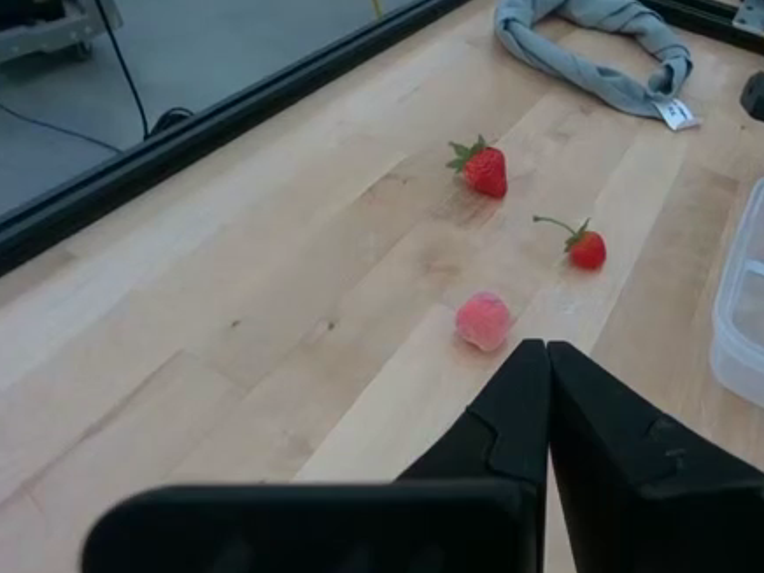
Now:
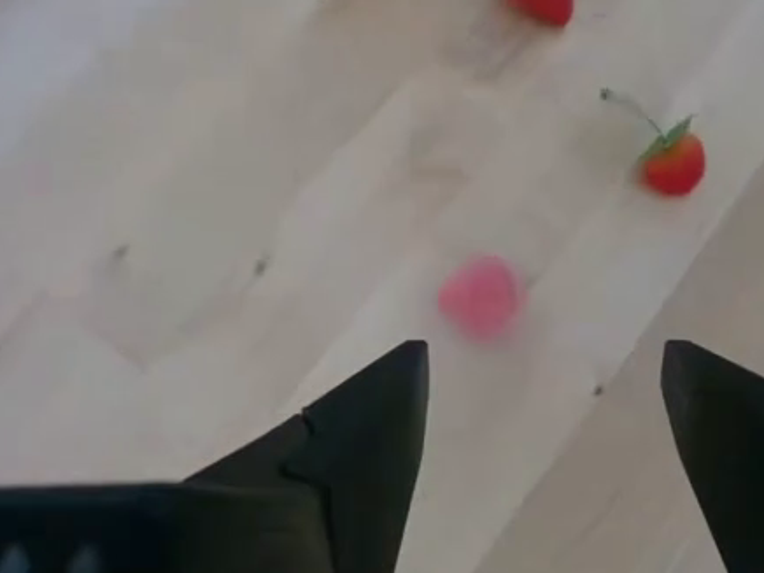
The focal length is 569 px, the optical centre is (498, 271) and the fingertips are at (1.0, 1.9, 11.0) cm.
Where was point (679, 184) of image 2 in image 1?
[592, 259]
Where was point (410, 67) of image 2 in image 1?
[413, 223]
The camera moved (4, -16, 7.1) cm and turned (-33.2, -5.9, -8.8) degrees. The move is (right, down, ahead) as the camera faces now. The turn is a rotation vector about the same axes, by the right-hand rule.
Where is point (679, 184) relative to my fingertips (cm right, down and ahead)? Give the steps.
In image 1: (592, 259)
Lens distortion: small
With the camera's turn undone = (592, 259) rotated by (33.2, 5.9, 8.8) degrees = (712, -97)
Shift in y = -97 - 184 = -281 px
Pixels from centre = -97 - 271 = -368 px
Depth = (focal length * move down - pixels from centre * move ahead) / shift = (569 * (-16) - (-368) * 7.1) / (-281) = (-9104 - (-2612.8)) / (-281) = -6491.2 / (-281) = 23.1 cm
Right of the camera = (x - centre x) * depth / focal length = (679 - 498) * 23.1 / 569 = 7.3 cm
Down from the camera = (y - centre y) * depth / focal length = (184 - 271) * 23.1 / 569 = -3.5 cm
From the fingertips = (right, down, depth) - fingertips = (7.3, -3.5, 23.1) - (1.0, 1.9, 11.0) = (6.3, -5.4, 12.1) cm
Between the fingers? no
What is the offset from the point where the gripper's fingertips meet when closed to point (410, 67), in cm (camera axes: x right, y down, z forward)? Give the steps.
In image 1: (413, 223)
Lens distortion: small
With the camera's turn undone = (413, 223) rotated by (33.2, 5.9, 8.8) degrees = (500, -182)
Shift in y = -182 - 67 = -249 px
Pixels from centre = -182 - 271 = -453 px
Depth = (focal length * move down - pixels from centre * move ahead) / shift = (569 * (-16) - (-453) * 7.1) / (-249) = (-9104 - (-3216.3)) / (-249) = -5887.7 / (-249) = 23.6 cm
Right of the camera = (x - centre x) * depth / focal length = (410 - 498) * 23.6 / 569 = -3.6 cm
Down from the camera = (y - centre y) * depth / focal length = (67 - 271) * 23.6 / 569 = -8.5 cm
From the fingertips = (right, down, depth) - fingertips = (-3.6, -8.5, 23.6) - (1.0, 1.9, 11.0) = (-4.6, -10.4, 12.6) cm
Between the fingers? no
